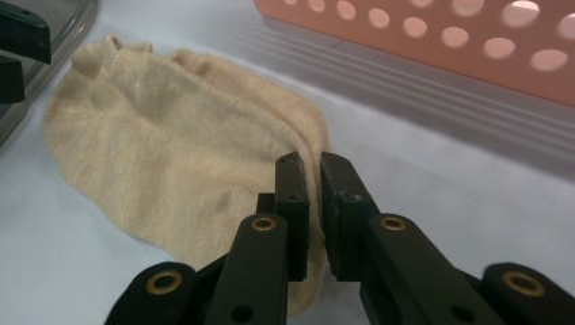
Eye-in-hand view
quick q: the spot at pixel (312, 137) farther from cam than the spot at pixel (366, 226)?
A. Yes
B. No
A
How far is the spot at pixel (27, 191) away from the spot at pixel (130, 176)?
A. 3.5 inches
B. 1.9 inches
A
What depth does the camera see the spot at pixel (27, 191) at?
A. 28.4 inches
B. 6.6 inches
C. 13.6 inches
B
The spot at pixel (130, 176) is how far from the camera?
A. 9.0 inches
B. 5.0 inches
B
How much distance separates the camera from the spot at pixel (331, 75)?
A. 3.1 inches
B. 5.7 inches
B
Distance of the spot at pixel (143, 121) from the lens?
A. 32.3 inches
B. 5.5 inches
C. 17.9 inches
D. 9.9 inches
B
